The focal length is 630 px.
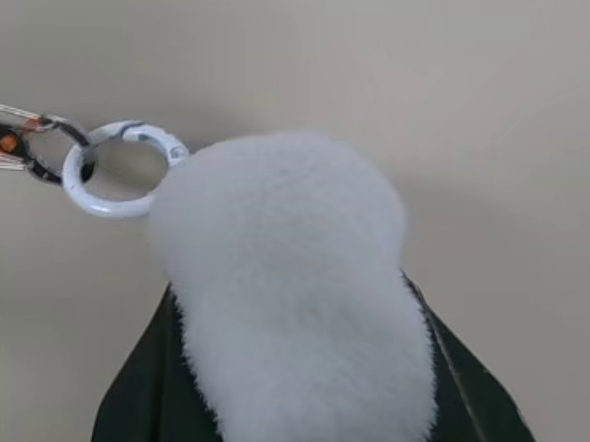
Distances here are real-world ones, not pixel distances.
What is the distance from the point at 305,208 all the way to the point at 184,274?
1.6cm

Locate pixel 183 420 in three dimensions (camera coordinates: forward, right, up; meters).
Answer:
(0.062, -0.011, -0.020)

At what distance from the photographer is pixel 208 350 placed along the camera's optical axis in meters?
0.067

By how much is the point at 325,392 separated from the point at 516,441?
0.067 feet

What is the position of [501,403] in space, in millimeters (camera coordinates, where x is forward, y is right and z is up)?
(69, 22, -19)

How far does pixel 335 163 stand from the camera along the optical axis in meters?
0.078

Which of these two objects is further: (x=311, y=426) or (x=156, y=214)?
(x=156, y=214)

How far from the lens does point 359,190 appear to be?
0.077 metres

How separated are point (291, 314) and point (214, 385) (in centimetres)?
1.1

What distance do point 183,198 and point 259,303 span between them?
0.019 meters

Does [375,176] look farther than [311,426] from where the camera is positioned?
Yes

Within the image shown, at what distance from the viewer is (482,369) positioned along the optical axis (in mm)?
73

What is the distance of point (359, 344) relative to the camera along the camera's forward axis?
0.065m

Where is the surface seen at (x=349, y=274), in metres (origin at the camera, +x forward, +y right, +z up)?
(0.069, 0.006, -0.006)

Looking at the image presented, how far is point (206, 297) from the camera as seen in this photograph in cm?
7.0

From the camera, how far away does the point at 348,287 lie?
0.068m

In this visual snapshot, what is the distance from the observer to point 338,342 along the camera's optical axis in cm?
6.5

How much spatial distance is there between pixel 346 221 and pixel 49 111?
88 mm

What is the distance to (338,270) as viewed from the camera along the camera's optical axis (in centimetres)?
6.9
